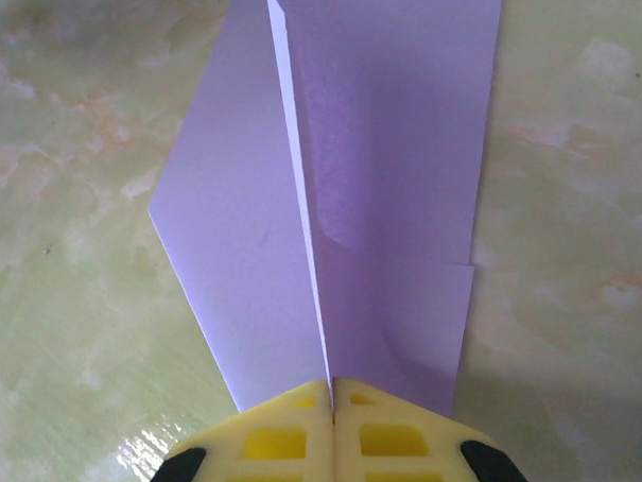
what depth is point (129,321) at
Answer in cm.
12.3 centimetres
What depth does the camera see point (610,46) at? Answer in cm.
11.4 centimetres
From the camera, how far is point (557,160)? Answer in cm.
10.7 centimetres
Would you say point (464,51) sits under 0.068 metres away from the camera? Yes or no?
No
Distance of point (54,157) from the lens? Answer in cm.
15.3 centimetres
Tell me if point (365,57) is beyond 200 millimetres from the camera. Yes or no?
No
